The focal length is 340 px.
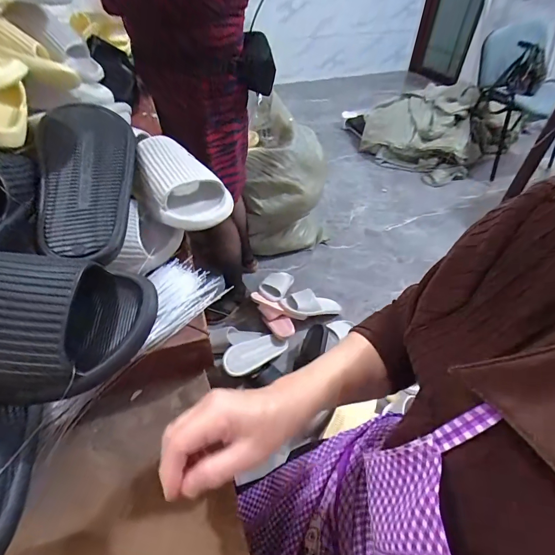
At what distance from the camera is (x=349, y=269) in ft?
5.747

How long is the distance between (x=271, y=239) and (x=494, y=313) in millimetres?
1547

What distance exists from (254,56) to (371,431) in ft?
3.162

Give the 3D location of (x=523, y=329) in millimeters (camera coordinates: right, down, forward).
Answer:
(131, 28, 182)

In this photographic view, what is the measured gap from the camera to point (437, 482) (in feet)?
0.615

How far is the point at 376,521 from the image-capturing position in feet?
0.803

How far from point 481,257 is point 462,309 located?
1.32 inches

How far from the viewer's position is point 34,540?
291mm

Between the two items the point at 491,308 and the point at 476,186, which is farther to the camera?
the point at 476,186

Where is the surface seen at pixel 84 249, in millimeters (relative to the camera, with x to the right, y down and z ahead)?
(-191, -27, 339)

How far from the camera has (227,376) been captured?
45.90 inches

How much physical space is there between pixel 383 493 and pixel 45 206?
1.368 ft

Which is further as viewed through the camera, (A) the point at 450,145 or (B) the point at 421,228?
(A) the point at 450,145

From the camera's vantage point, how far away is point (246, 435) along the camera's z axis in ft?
0.896

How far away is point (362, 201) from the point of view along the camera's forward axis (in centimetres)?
226.6

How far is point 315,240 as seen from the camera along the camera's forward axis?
1.839 meters

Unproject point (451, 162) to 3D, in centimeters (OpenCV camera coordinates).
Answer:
(125.6, -82.8, 246.0)

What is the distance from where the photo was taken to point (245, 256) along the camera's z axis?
1.664 meters

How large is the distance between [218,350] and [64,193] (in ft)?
3.288

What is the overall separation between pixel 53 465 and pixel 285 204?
1.319 meters

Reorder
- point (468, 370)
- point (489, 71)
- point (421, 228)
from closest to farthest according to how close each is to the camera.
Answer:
point (468, 370)
point (421, 228)
point (489, 71)

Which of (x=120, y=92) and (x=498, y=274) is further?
(x=120, y=92)

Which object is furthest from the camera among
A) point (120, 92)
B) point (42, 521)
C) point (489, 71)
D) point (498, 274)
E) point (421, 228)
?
point (489, 71)
